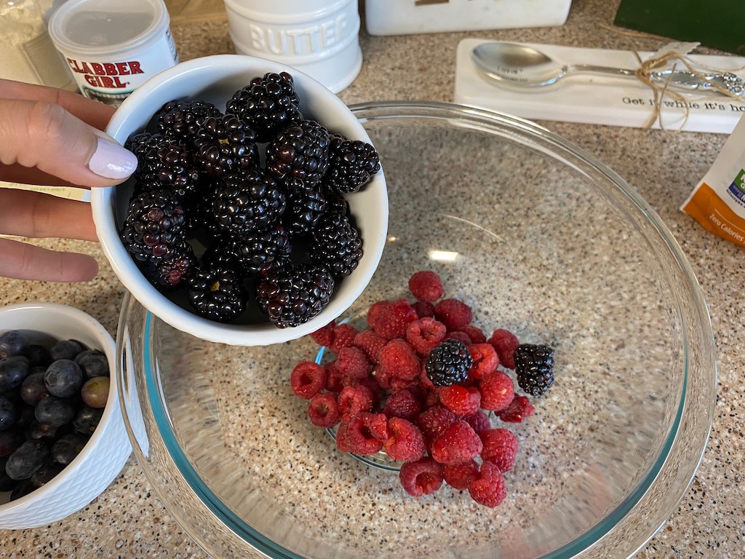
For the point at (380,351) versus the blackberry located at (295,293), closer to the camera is the blackberry located at (295,293).
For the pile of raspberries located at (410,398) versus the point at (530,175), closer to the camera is the pile of raspberries located at (410,398).
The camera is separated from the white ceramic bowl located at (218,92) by 11 inches.
